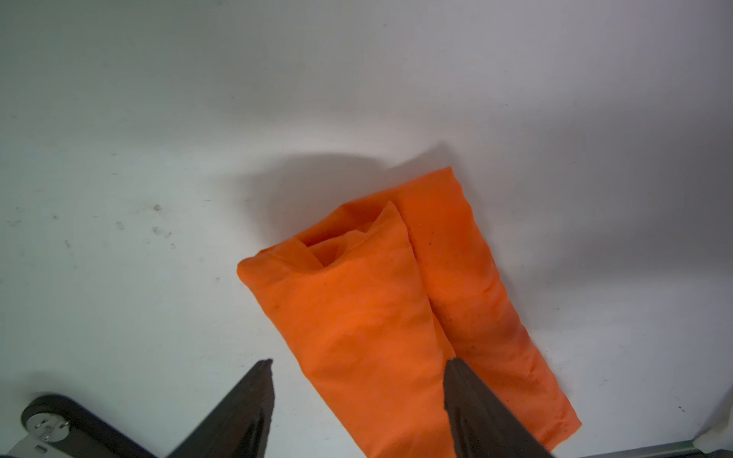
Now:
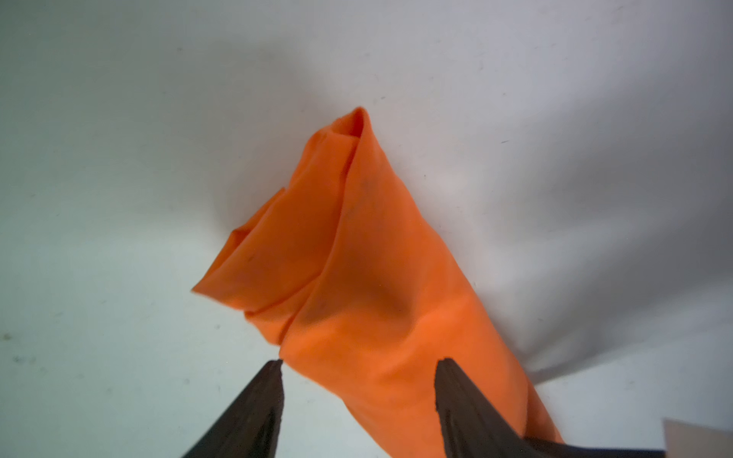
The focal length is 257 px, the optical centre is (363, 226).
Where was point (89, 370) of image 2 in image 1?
[207, 258]
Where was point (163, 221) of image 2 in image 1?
[319, 150]
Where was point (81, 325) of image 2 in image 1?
[219, 217]
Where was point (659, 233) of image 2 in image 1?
[648, 258]
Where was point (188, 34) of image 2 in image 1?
[390, 20]
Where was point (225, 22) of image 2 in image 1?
[417, 20]
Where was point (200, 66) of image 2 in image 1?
[390, 44]
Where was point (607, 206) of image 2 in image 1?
[620, 228]
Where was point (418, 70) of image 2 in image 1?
[529, 93]
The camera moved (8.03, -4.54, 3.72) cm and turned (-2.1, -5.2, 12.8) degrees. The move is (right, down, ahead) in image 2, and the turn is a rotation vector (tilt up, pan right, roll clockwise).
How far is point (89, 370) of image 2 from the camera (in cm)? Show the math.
In image 1: (207, 258)
Lens distortion: small, but non-square pixels can throw off triangulation
Depth ≈ 15.7 cm
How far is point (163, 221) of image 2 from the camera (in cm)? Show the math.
In image 1: (319, 150)
Lens distortion: small
Corrected for the turn = (319, 150) rotated by (2.1, 5.2, -12.8) degrees = (326, 150)
Disparity in x = 326 - 163 = 163 px
Pixels from centre = 326 - 363 = -37 px
Depth = (focal length * move right - pixels from centre * move ahead) / disparity = (257 * 8.03 - (-37) * 3.72) / 163 = (2063.71 - (-137.64)) / 163 = 2201.35 / 163 = 13.5 cm
